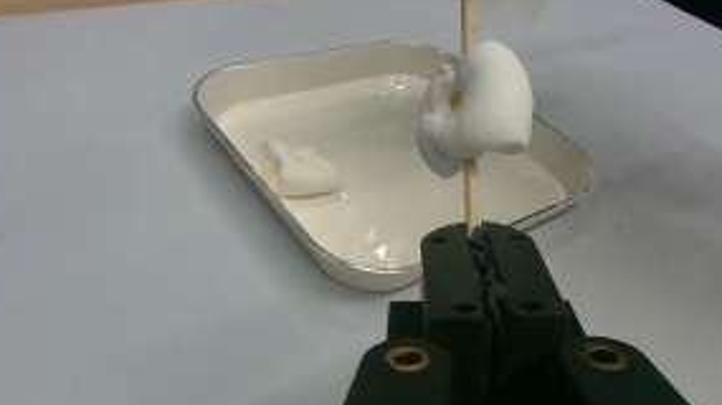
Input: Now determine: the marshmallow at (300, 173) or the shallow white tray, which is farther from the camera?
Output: The shallow white tray
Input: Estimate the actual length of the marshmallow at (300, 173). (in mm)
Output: 34 mm
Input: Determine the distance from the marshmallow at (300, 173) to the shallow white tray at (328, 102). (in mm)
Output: 80 mm
